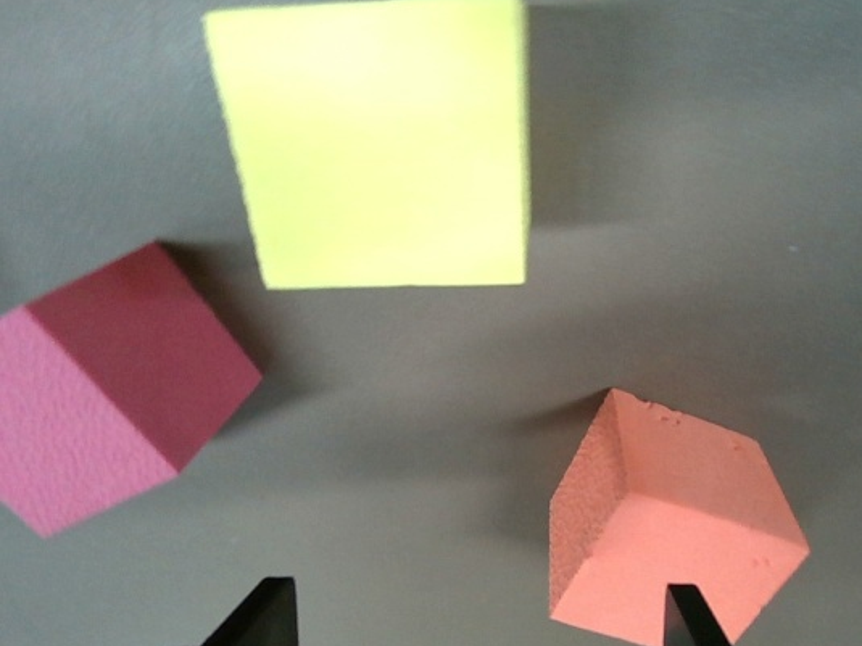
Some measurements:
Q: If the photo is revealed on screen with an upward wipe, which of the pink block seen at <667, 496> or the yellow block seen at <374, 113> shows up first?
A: the pink block
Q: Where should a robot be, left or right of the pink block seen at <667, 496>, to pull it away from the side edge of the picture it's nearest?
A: left
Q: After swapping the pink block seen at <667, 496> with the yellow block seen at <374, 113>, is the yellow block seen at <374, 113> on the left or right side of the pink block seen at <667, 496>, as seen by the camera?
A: right
